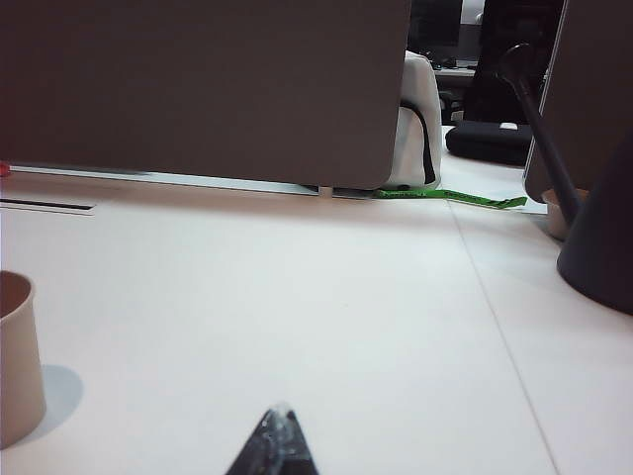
### What's the distance between point <26, 453> and the dark stand at <593, 228>? Give it in cm. Round it.
Approx. 54 cm

### In this picture, how far from the camera is point <53, 175>? Give it in cm. Round it.
Approx. 76 cm

### Is the dark stand at <593, 228> at less than 20 cm from the camera? Write 1 for yes and 0 for no.
0

